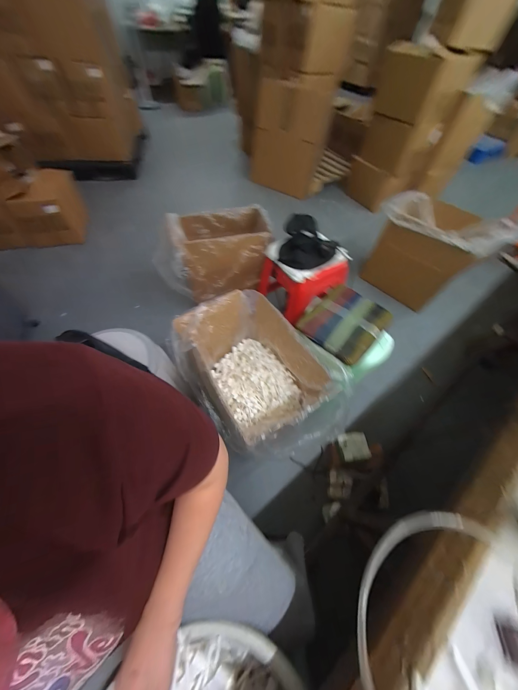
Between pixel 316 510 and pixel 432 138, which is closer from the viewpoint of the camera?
pixel 316 510

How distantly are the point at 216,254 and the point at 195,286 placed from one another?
208mm

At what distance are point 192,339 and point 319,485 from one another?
2.546ft

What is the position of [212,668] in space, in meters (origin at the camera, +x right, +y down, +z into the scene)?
(-0.071, 0.496, 0.351)

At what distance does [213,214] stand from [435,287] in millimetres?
1434

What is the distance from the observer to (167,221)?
1211mm

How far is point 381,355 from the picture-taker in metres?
0.797

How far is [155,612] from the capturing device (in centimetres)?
30.9

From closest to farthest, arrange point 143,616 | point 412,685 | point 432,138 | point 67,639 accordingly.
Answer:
1. point 67,639
2. point 412,685
3. point 143,616
4. point 432,138

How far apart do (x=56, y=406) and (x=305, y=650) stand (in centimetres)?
90.7

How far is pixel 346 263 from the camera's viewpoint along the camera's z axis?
3.292ft

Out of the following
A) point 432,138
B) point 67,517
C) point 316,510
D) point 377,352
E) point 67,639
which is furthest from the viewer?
point 432,138

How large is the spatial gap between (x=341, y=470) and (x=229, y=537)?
0.688 m

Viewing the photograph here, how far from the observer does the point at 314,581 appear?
2.348ft

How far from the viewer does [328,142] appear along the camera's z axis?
2.142 meters

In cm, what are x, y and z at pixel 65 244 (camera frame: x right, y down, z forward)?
(-143.5, -74.8, 169.6)

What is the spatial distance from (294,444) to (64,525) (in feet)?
2.429

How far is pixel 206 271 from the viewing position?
3.847 feet

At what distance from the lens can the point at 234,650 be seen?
394mm

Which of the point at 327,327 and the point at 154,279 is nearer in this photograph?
the point at 327,327

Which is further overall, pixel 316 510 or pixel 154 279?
pixel 154 279

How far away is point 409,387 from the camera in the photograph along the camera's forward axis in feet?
4.213

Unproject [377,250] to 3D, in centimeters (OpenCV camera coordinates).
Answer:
(85.9, -68.3, 165.9)
